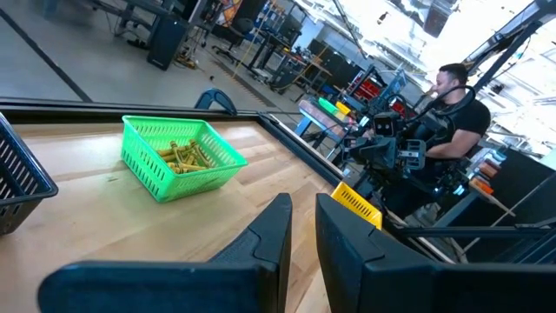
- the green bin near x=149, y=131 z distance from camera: 15.0 inches
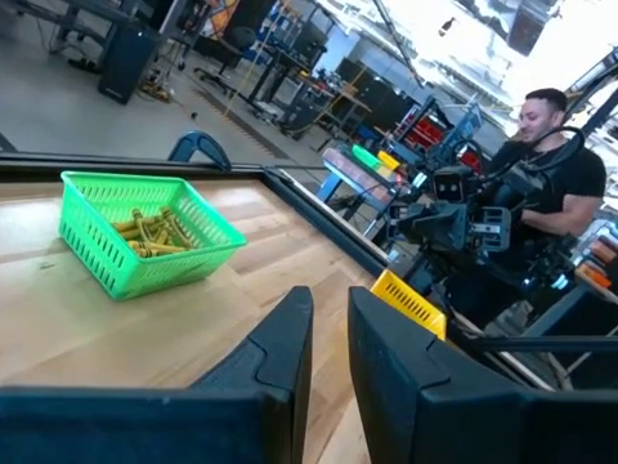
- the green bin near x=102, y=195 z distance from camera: 15.0 inches
